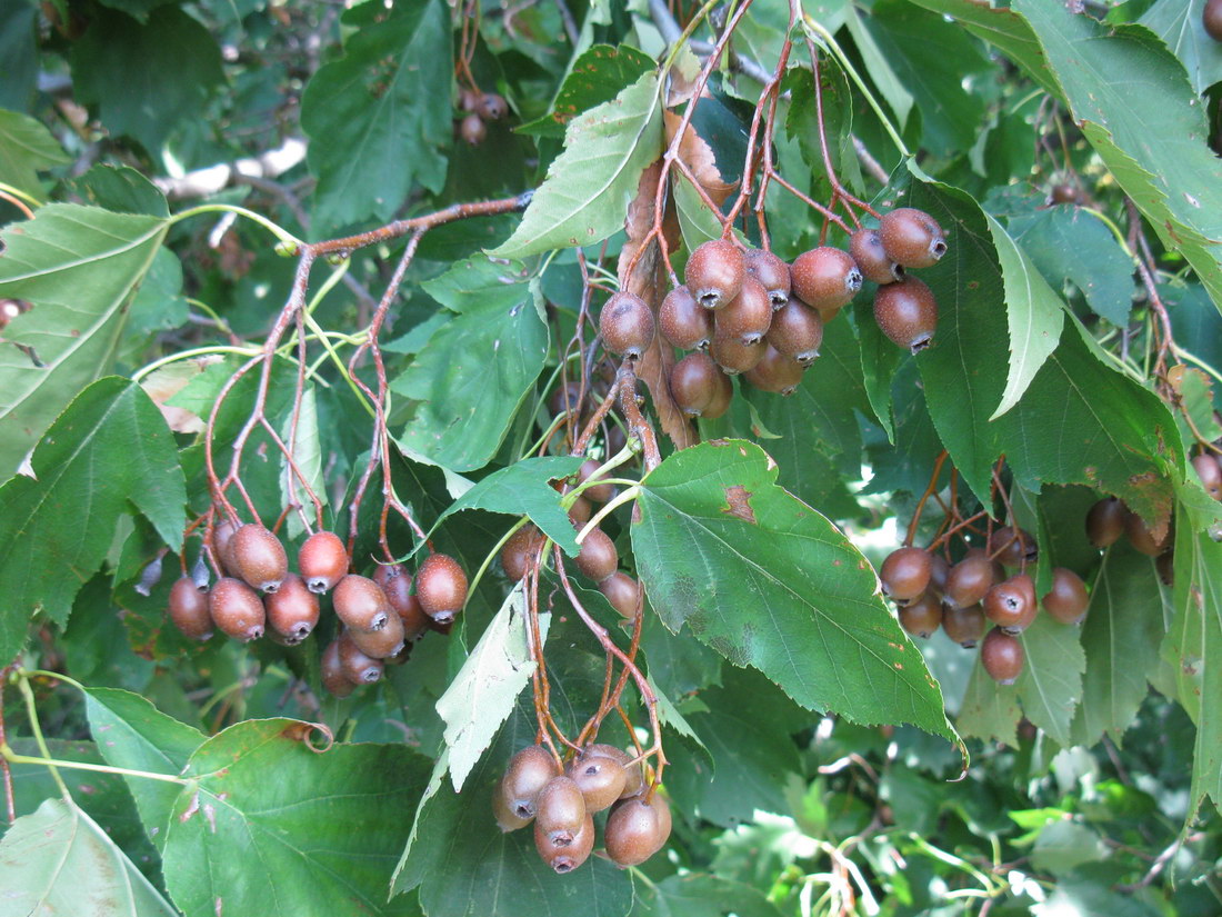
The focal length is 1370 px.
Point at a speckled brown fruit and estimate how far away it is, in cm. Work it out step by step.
Location: (907, 314)
Endpoints: (892, 283), (924, 349)
Size in the image = sqrt((924 - 892)**2 + (349 - 283)**2) = 73 px
Physical size ~ 1.4 cm
Depth = focal length * physical size / size in the image = 1370 * 1.4 / 73 = 26.3 cm
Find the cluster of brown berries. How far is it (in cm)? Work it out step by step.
Location: (300, 606)
Endpoints: (172, 586), (456, 615)
Size in the image = sqrt((456 - 172)**2 + (615 - 586)**2) = 285 px
Physical size ~ 6.0 cm
Depth = focal length * physical size / size in the image = 1370 * 6.0 / 285 = 28.8 cm
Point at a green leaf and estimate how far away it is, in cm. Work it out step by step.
Location: (777, 587)
Endpoints: (649, 475), (952, 736)
Size in the image = sqrt((952 - 649)**2 + (736 - 475)**2) = 400 px
Physical size ~ 7.5 cm
Depth = focal length * physical size / size in the image = 1370 * 7.5 / 400 = 25.7 cm
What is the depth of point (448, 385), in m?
0.33
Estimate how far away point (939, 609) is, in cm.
34.0
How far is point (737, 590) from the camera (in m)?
0.26
